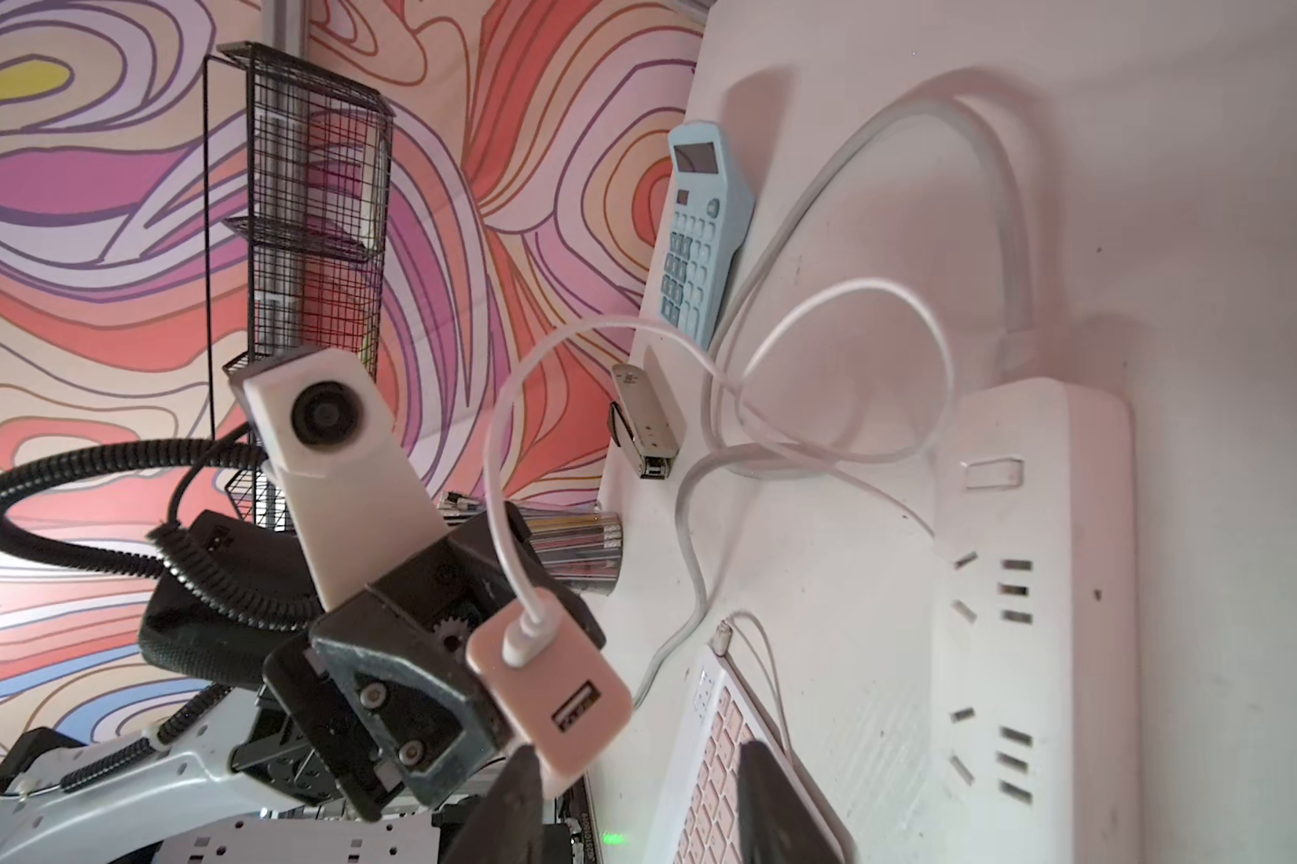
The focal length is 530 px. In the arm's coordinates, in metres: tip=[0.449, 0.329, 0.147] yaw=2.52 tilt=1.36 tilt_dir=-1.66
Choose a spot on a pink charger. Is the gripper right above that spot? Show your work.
Pink charger: pixel (559, 693)
Spot straight below the gripper: (1044, 786)
Gap right in the image ~ -0.041 m
Gap up in the image ~ 0.018 m
Image right, in the arm's axes = (cos(yaw), sin(yaw)) = (cos(2.52), sin(2.52)) = (-0.813, 0.582)
Image up, in the arm's axes = (-sin(yaw), cos(yaw)) = (-0.582, -0.813)
Move = gap right * image right + gap up * image up = -0.041 * (-0.813, 0.582) + 0.018 * (-0.582, -0.813) = (0.023, -0.038) m
Target = tip + move = (0.449, 0.329) + (0.023, -0.038) = (0.472, 0.291) m
Length of the move = sqrt(0.023**2 + (-0.038)**2) = 0.044 m
Lined up (within 0.02 m)? 0.044 >= 0.02, so no
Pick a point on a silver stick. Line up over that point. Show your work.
Silver stick: pixel (646, 415)
Spot straight below the gripper: (1044, 786)
Gap right in the image ~ -0.257 m
Gap up in the image ~ 0.281 m
Image right, in the arm's axes = (cos(yaw), sin(yaw)) = (cos(2.52), sin(2.52)) = (-0.813, 0.582)
Image up, in the arm's axes = (-sin(yaw), cos(yaw)) = (-0.582, -0.813)
Move = gap right * image right + gap up * image up = -0.257 * (-0.813, 0.582) + 0.281 * (-0.582, -0.813) = (0.045, -0.378) m
Target = tip + move = (0.449, 0.329) + (0.045, -0.378) = (0.494, -0.049) m
Length of the move = sqrt(0.045**2 + (-0.378)**2) = 0.381 m
Lined up to begin with (within 0.02 m)? 0.381 >= 0.02, so no
